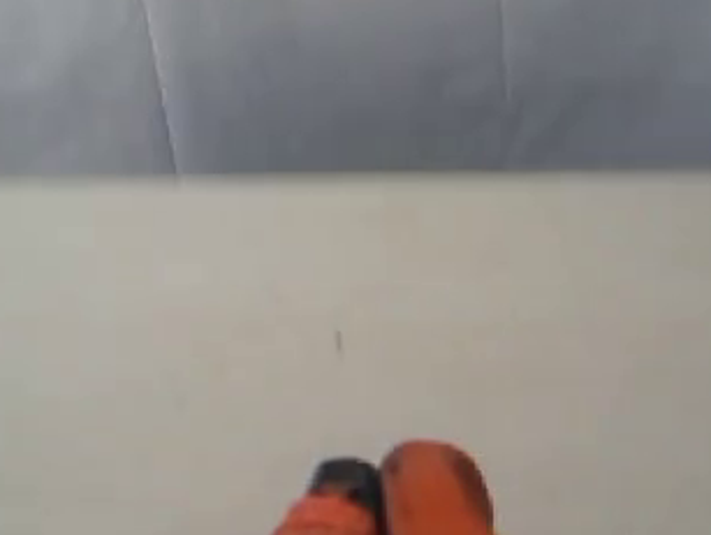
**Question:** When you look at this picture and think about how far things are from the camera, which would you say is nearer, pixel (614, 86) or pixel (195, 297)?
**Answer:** pixel (195, 297)

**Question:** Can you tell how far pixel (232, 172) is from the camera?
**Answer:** 0.868 meters

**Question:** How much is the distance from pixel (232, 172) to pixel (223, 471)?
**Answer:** 0.414 meters

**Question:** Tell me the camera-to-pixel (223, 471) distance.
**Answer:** 0.488 meters

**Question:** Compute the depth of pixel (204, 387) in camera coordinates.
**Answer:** 0.539 meters

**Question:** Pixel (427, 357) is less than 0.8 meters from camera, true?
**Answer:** yes

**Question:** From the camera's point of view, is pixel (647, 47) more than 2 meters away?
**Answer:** no

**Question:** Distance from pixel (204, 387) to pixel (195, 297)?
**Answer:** 0.080 meters

